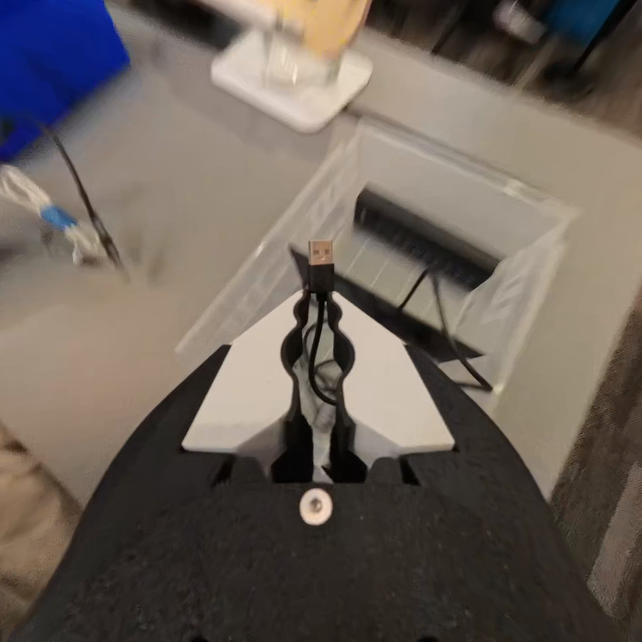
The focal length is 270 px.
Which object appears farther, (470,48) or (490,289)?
(470,48)

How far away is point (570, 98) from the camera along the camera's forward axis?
1.289 metres

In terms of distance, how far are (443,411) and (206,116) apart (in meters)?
0.525

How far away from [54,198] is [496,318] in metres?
0.570

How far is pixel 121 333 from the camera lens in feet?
1.034

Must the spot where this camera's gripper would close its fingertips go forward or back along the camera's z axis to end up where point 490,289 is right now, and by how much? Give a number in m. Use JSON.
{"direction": "forward", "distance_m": 0.133}

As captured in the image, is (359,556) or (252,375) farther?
(252,375)

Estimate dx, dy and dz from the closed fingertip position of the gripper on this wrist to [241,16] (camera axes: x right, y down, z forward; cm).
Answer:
(-8.3, -30.8, 13.4)

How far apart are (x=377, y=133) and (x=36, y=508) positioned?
0.517 meters

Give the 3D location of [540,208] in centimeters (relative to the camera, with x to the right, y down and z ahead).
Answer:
(19.3, -9.9, 23.6)

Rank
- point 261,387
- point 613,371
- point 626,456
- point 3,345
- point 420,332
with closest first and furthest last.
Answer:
point 261,387 → point 420,332 → point 3,345 → point 626,456 → point 613,371

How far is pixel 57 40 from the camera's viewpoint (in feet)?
1.208

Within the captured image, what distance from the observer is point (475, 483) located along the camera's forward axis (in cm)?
5.7

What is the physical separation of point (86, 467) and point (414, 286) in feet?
1.317

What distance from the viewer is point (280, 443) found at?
7.1 centimetres

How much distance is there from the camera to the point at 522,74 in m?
1.350

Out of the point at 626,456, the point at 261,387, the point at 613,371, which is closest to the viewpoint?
the point at 261,387

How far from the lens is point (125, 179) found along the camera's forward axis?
382 mm

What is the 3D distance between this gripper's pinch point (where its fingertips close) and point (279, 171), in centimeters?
30.6

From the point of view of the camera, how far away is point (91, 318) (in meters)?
0.321

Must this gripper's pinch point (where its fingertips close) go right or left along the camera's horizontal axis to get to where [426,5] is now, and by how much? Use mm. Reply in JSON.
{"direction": "right", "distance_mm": 585}

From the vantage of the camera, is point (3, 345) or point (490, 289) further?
point (3, 345)

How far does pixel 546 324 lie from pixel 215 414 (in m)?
0.367

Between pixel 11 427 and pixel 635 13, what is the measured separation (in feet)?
9.559

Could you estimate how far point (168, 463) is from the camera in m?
0.060

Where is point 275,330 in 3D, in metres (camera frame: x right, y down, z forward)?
(-0.017, 0.003, 0.102)

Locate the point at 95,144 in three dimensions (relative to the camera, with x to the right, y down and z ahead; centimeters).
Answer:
(-33.6, -26.4, 40.2)
